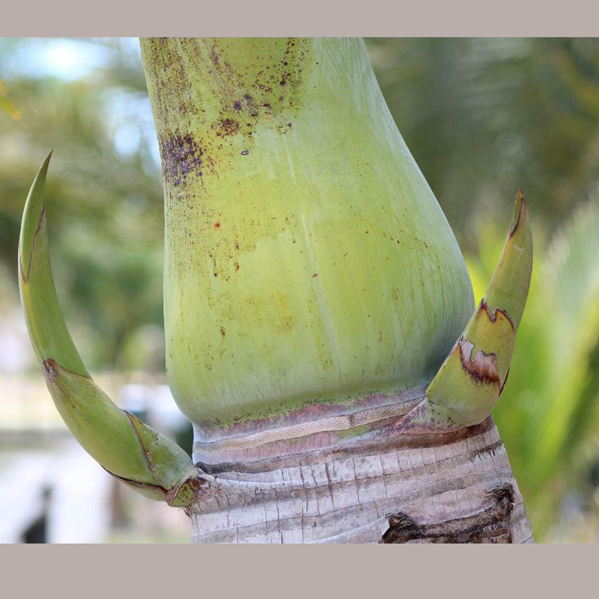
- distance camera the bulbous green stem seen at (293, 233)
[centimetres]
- 89.6 cm
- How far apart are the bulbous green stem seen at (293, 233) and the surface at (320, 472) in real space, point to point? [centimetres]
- 17.9 cm
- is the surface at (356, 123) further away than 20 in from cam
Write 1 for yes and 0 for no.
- 1
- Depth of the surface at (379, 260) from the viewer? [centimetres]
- 90.1 cm
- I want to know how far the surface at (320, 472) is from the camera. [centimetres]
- 88.6 cm
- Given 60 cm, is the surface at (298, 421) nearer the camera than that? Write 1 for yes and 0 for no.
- 0
